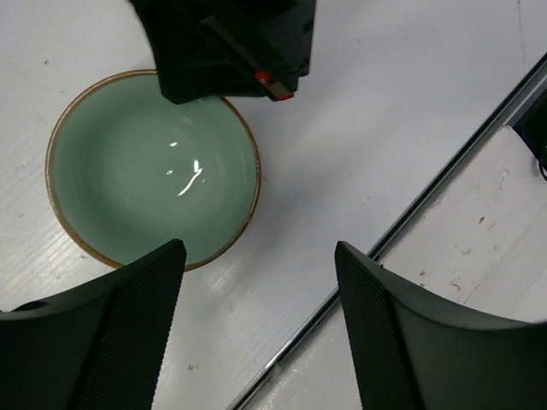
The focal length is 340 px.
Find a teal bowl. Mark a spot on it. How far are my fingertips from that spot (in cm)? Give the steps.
Where the fingertips would meet: pixel (258, 246), depth: about 14.9 cm
Teal bowl: pixel (147, 171), depth: about 24.6 cm
Forward = object depth - fingertip depth = 24.6 - 14.9 = 9.7 cm
Right of the fingertips: about -8.6 cm
Down from the fingertips: about -4.4 cm
Distance = sqrt(forward^2 + right^2 + down^2) = sqrt(9.7^2 + (-8.6)^2 + (-4.4)^2) = 13.7 cm
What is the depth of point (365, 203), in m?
0.291
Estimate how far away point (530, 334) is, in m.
0.041
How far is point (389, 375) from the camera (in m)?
0.080
